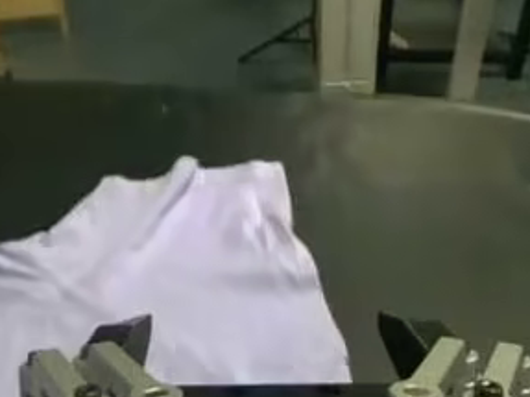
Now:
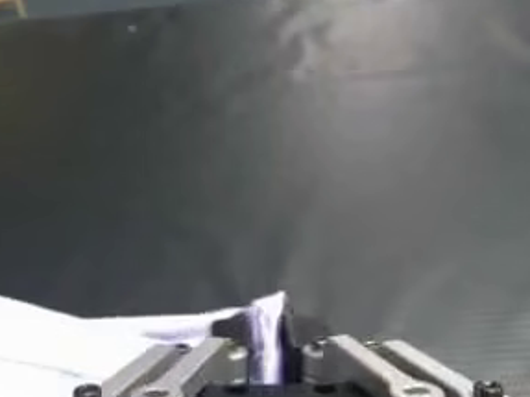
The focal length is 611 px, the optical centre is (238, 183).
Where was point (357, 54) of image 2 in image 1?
[367, 169]
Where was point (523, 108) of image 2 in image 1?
[511, 250]
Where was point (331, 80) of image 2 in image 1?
[340, 193]
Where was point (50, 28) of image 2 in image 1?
[90, 94]
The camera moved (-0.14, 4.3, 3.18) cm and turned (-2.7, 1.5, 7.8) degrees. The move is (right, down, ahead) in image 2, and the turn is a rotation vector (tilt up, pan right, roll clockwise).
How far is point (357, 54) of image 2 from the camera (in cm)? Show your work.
In image 1: (367, 169)
Lens distortion: small
With the camera's turn undone = (367, 169) rotated by (2.7, -1.5, -7.8) degrees = (346, 124)
Parallax in y = 124 - 54 = 70 px
Pixels from centre = 124 - 183 = -59 px
Depth = (focal length · move down - pixels from centre · move ahead) / parallax = (611 · 4.3 - (-59) · 3.18) / 70 = (2627.3 - (-187.62)) / 70 = 2814.92 / 70 = 40.2 cm
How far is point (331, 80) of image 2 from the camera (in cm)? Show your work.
In image 1: (340, 193)
Lens distortion: small
With the camera's turn undone = (340, 193) rotated by (2.7, -1.5, -7.8) degrees = (322, 151)
Parallax in y = 151 - 80 = 71 px
Pixels from centre = 151 - 183 = -32 px
Depth = (focal length · move down - pixels from centre · move ahead) / parallax = (611 · 4.3 - (-32) · 3.18) / 71 = (2627.3 - (-101.76)) / 71 = 2729.06 / 71 = 38.4 cm
